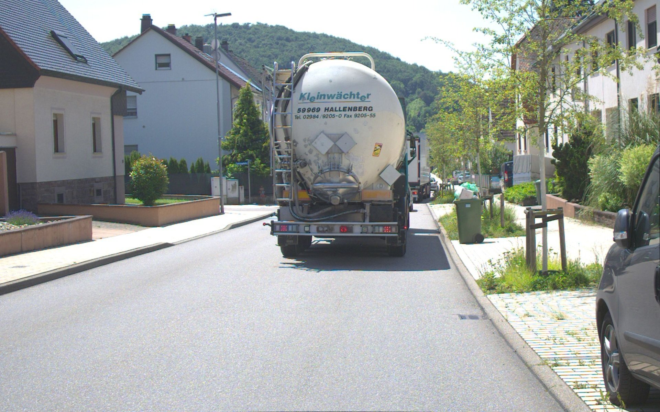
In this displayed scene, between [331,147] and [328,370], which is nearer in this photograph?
[328,370]

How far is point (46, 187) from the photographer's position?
36.8m

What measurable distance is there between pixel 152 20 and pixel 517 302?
59.5m

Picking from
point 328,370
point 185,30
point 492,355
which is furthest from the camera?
point 185,30

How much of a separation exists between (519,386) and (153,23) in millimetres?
64856

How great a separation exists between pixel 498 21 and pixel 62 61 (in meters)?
25.1

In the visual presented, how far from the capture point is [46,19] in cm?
4183

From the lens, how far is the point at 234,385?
898 centimetres

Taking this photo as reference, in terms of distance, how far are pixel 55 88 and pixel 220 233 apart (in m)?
8.23

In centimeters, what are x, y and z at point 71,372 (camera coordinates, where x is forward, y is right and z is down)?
(969, -211, 140)

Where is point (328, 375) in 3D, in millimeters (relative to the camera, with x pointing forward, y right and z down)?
(9427, 8, 1378)

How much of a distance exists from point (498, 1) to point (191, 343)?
721cm

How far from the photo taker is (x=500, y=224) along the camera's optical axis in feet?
97.0

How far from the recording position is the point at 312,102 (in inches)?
827

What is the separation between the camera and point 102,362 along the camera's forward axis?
10.2 m

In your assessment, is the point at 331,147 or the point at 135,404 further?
the point at 331,147

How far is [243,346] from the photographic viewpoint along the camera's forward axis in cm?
1103

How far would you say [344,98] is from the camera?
20.9m

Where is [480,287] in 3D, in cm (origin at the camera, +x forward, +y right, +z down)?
(1704, 221, 123)

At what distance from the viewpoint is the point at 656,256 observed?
6729mm

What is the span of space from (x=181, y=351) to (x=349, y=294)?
5648 mm

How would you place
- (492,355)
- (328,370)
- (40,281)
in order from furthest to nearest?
(40,281) → (492,355) → (328,370)

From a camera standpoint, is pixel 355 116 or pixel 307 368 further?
pixel 355 116
